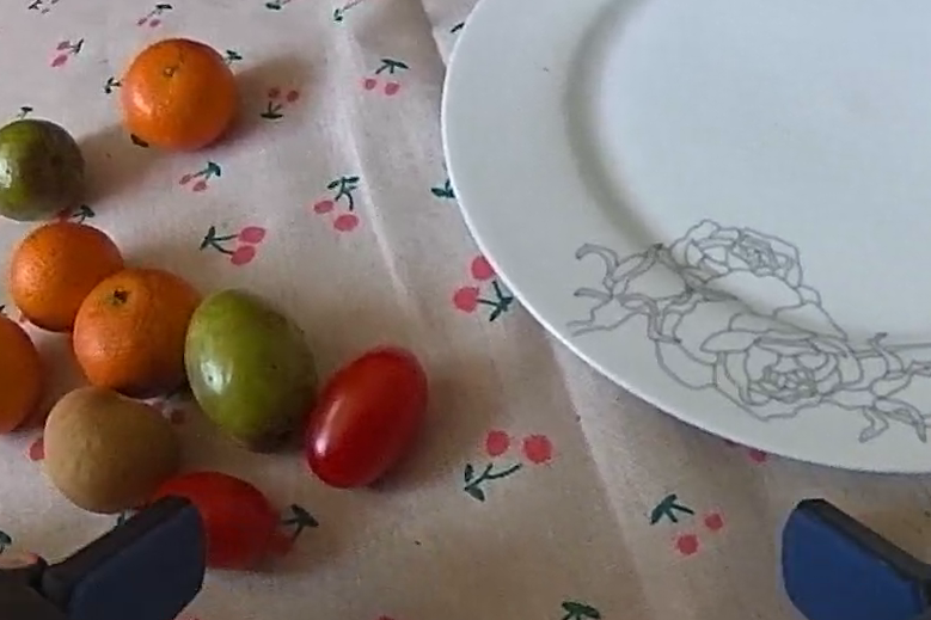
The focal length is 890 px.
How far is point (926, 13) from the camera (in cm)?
22.9
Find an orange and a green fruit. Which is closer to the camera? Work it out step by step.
Orange: at (57, 262), depth ≈ 19.4 cm
Green fruit: at (250, 363), depth ≈ 17.2 cm
Compare the depths: 17.2 < 19.4
Closer to the camera: green fruit
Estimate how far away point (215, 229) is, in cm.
22.5
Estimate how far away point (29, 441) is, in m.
0.195
